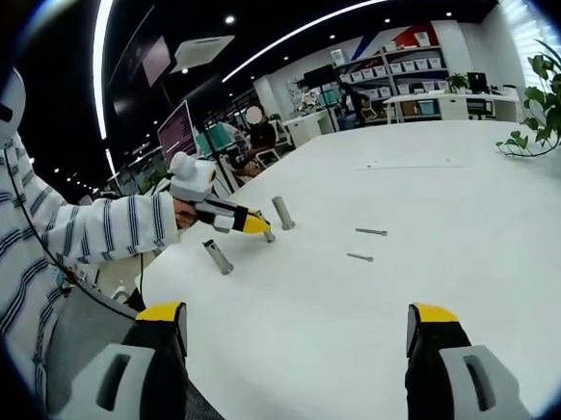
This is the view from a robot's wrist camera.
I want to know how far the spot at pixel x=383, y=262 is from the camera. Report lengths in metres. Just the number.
0.231
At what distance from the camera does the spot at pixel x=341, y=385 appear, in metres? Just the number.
0.124
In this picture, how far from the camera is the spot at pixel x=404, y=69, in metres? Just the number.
3.205
